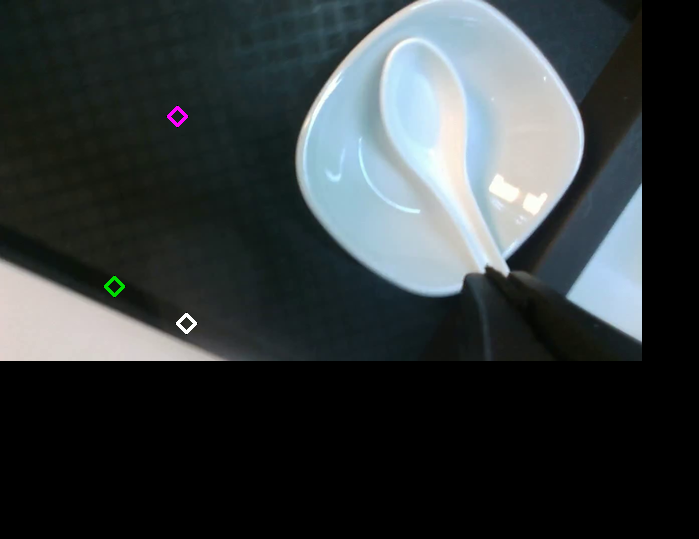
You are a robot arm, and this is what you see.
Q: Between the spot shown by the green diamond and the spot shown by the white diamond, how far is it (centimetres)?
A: 4.2 cm.
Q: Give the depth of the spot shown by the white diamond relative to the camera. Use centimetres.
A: 24.7 cm.
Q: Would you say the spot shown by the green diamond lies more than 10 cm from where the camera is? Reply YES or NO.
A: YES.
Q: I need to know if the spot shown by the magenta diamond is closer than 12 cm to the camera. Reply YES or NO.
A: NO.
